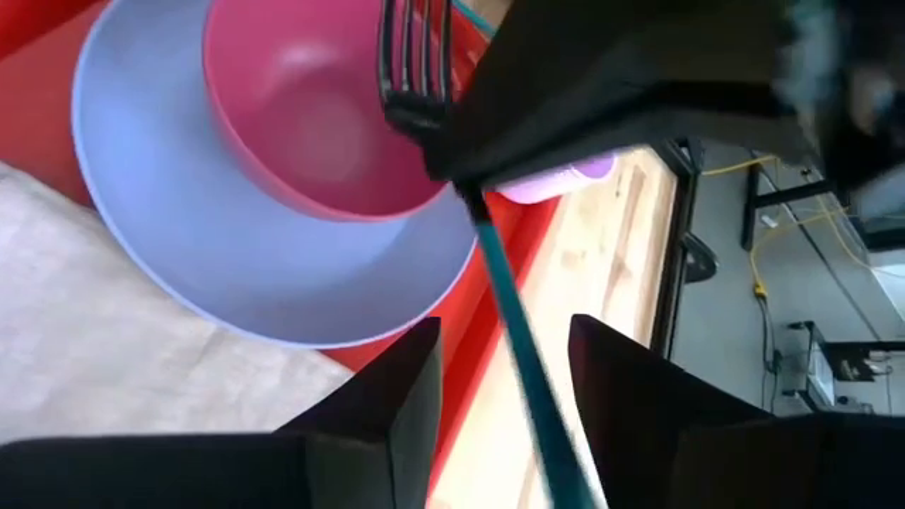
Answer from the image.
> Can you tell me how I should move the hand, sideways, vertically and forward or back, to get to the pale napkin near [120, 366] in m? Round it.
Left 0.18 m, down 0.08 m, forward 0.10 m
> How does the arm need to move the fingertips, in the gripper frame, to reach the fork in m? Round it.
Left 0.02 m, up 0.05 m, forward 0.05 m
